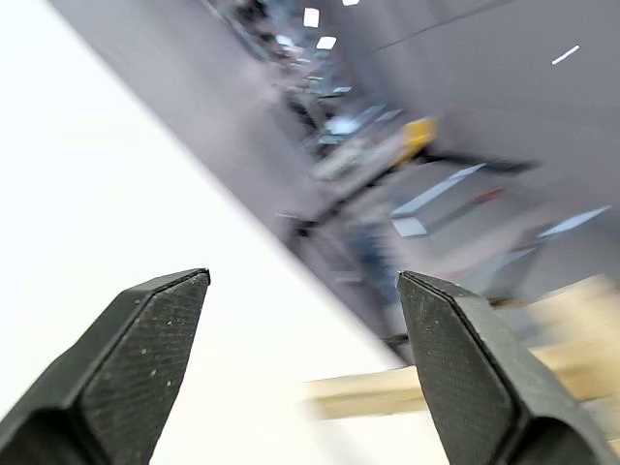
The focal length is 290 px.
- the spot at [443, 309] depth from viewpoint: 72 millimetres
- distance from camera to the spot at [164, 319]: 74 millimetres
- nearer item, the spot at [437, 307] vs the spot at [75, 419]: The spot at [75, 419]
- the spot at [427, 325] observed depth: 79 millimetres
